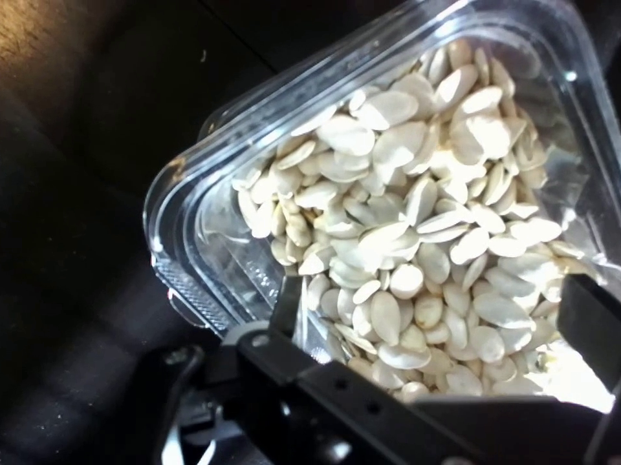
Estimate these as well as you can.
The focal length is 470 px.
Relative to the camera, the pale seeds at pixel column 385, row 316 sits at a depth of 18.7 centimetres.
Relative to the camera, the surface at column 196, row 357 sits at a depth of 11.0 centimetres.
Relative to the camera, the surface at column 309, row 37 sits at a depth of 18.5 centimetres.
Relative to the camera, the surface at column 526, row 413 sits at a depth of 8.9 centimetres.
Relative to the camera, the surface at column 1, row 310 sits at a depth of 23.9 centimetres.
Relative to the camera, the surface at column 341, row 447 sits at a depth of 8.5 centimetres.
